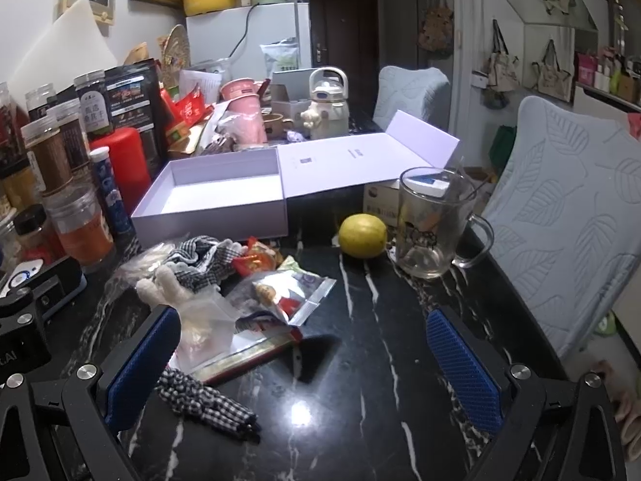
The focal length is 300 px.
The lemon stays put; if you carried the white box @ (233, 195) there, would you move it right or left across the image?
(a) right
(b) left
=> a
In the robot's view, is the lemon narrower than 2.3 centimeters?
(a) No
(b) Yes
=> a
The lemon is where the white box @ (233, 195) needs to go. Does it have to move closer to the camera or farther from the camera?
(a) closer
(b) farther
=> a
